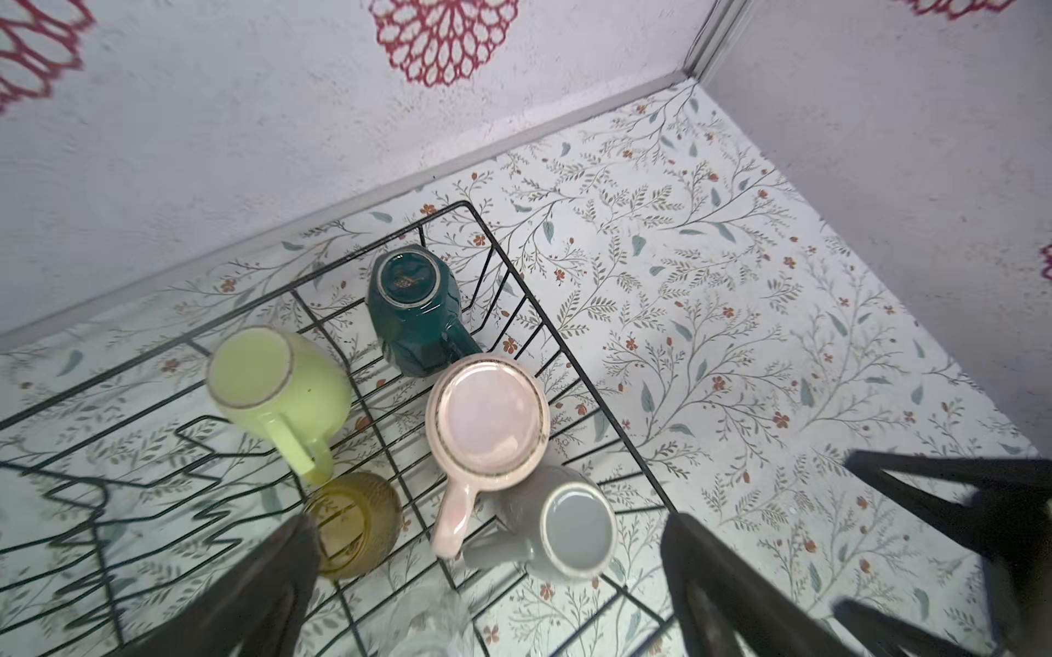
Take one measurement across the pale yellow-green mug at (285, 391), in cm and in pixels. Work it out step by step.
True size ≈ 10.8 cm
Edge pixels: (223, 341), (336, 433)
Size in pixels = √((336 − 223)² + (433 − 341)²) = 146 px
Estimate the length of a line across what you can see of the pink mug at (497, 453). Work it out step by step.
True size ≈ 7.1 cm
Edge pixels: (434, 457), (544, 451)
Size in pixels = √((544 − 434)² + (457 − 451)²) = 110 px
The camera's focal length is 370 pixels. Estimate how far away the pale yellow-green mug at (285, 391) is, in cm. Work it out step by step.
Distance = focal length × true size ÷ size in pixels = 370 × 10.8 ÷ 146 = 27.4 cm
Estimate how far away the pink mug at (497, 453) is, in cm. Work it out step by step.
Distance = focal length × true size ÷ size in pixels = 370 × 7.1 ÷ 110 = 23.9 cm
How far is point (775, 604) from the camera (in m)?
0.062
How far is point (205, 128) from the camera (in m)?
0.340
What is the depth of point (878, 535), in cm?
38.0
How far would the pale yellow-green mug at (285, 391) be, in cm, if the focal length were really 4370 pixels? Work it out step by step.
Distance = focal length × true size ÷ size in pixels = 4370 × 10.8 ÷ 146 = 323.3 cm
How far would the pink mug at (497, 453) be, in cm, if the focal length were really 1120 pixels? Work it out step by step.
Distance = focal length × true size ÷ size in pixels = 1120 × 7.1 ÷ 110 = 72.3 cm
